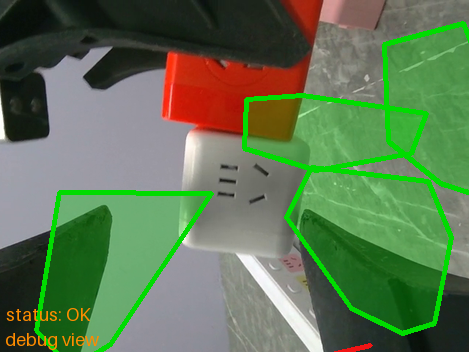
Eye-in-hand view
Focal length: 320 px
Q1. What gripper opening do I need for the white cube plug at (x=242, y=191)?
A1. 5.5 centimeters

